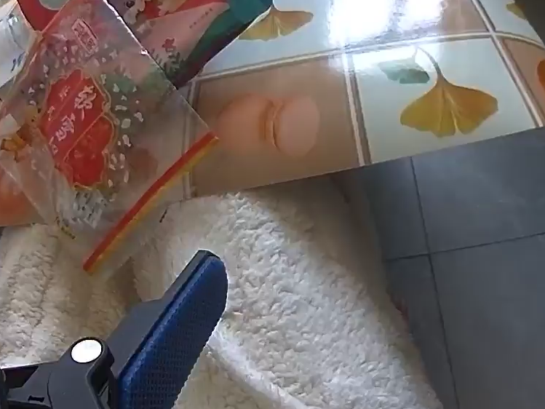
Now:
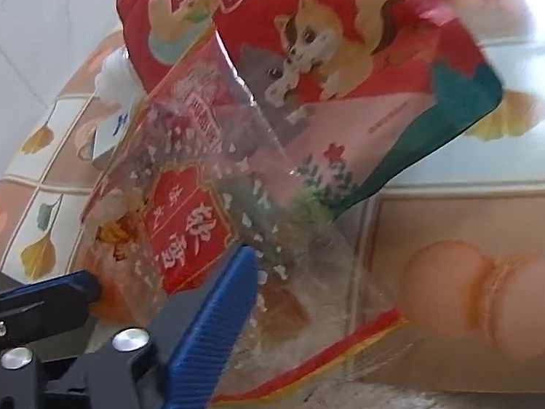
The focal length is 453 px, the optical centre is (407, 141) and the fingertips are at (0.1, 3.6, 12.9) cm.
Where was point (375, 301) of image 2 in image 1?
[200, 127]
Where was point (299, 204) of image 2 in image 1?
[149, 74]
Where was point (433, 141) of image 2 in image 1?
[228, 30]
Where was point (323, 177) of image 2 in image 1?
[162, 59]
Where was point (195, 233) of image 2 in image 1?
[81, 107]
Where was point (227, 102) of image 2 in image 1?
[100, 24]
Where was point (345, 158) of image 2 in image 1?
[175, 45]
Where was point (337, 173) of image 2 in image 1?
[170, 54]
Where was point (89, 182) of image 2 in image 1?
out of view
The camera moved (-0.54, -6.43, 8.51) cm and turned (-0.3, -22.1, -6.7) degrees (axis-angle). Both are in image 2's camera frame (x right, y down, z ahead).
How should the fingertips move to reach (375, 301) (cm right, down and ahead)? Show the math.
Match in image 1: (200, 127)
Lens distortion: large, but it mostly cancels out here
Corrected for the turn = (200, 127) rotated by (0.3, 22.1, 6.7) degrees = (390, 114)
Shift in y = 114 - 301 = -187 px
Pixels from centre = 114 - 141 = -27 px
Depth = (focal length * move down - pixels from centre * move ahead) / shift = (453 * (-6.43) - (-27) * 8.51) / (-187) = (-2912.79 - (-229.77)) / (-187) = -2683.02 / (-187) = 14.3 cm
Right of the camera ≈ -1.1 cm
Down from the camera ≈ 5.3 cm
From the fingertips = (right, down, depth) - fingertips = (-1.1, 5.3, 14.3) - (0.1, 3.6, 12.9) = (-1.2, 1.7, 1.4) cm
Between the fingers? no
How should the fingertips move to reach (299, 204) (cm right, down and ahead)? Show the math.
Match in image 1: (149, 74)
Lens distortion: too large to triangulate
Depth ≈ 14.8 cm
Right of the camera = (x - centre x) * depth / focal length = (299 - 407) * 14.8 / 453 = -3.5 cm
Down from the camera = (y - centre y) * depth / focal length = (204 - 141) * 14.8 / 453 = 2.1 cm
From the fingertips = (right, down, depth) - fingertips = (-3.5, 2.1, 14.8) - (0.1, 3.6, 12.9) = (-3.6, -1.5, 1.9) cm
Between the fingers? no
